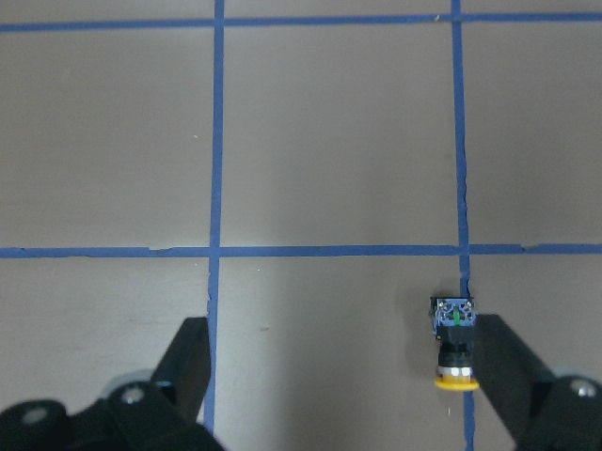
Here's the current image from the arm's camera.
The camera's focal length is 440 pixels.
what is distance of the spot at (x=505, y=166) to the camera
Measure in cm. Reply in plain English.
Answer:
42.4 cm or so.
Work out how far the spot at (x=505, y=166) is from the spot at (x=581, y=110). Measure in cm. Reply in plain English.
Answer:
Looks like 9.6 cm.
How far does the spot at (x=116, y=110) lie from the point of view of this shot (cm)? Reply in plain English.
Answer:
43.8 cm, roughly.
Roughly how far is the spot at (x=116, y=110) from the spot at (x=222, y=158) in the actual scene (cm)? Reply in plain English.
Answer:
Estimated: 11.8 cm.
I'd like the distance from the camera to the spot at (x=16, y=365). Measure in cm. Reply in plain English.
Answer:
Close to 41.2 cm.
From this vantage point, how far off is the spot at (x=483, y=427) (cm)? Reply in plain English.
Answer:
Depth: 39.9 cm.
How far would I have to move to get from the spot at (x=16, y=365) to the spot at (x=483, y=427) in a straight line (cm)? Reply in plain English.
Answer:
Looks like 43.8 cm.
